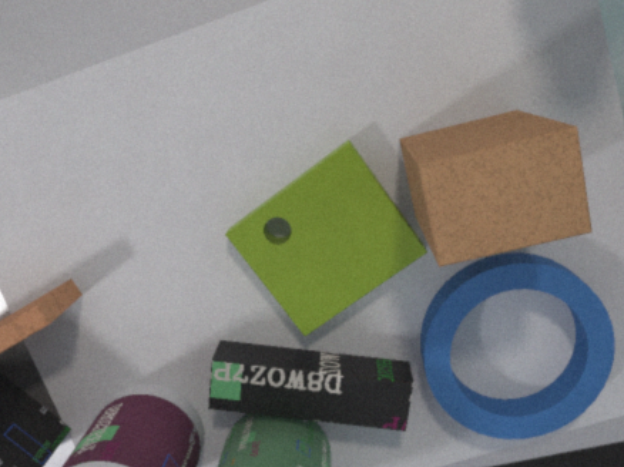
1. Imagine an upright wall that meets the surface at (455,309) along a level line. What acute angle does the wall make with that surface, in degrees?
90
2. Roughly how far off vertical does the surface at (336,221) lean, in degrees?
90
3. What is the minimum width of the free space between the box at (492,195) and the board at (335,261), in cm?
0.5
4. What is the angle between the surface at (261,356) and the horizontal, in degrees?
90
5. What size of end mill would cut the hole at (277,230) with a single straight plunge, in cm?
1.5
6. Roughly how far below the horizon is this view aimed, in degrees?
78
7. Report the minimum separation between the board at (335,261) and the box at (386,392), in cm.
1.4
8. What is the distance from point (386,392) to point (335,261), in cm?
7.8
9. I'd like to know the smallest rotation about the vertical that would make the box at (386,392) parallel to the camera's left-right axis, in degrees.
6
